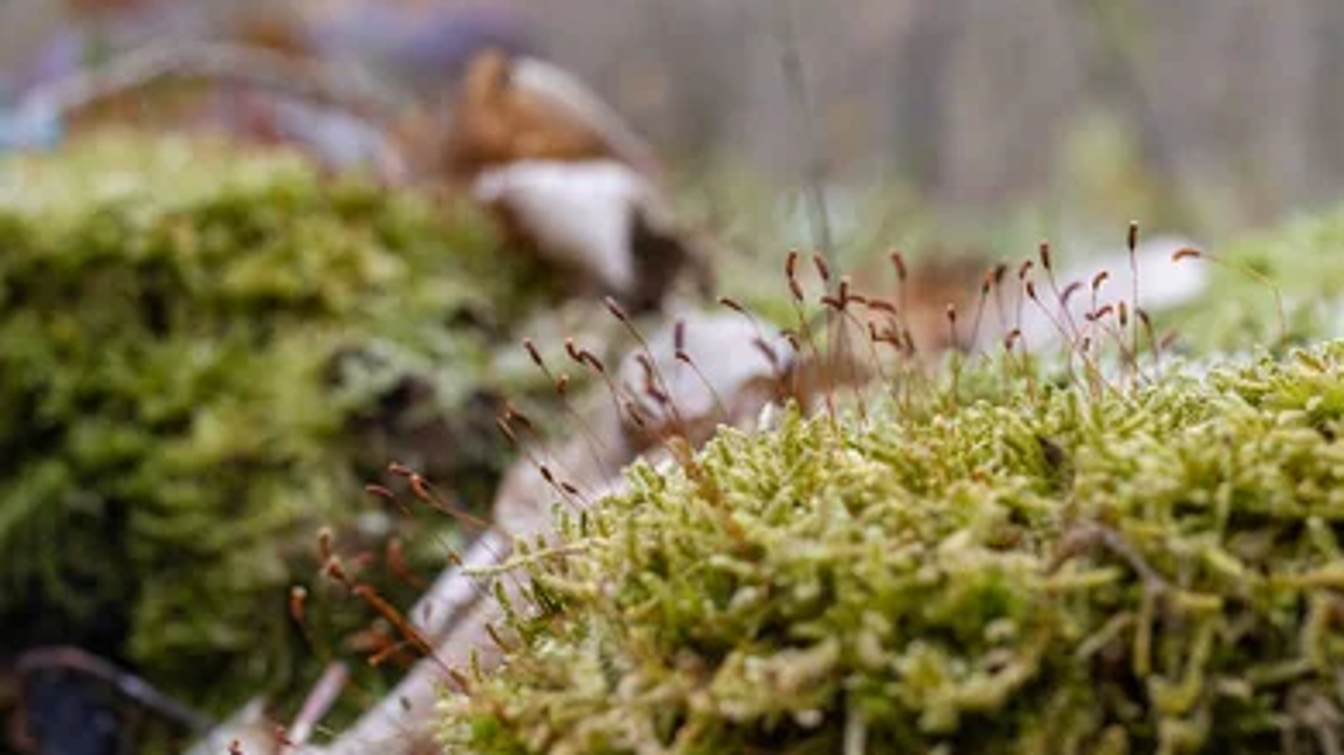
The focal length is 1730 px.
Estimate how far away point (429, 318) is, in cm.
34.8
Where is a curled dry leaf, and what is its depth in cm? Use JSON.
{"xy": [594, 225], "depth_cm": 35.1}
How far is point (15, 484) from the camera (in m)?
0.347
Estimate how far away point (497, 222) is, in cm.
36.9
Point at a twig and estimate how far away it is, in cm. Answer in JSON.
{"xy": [225, 74], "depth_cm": 42.3}
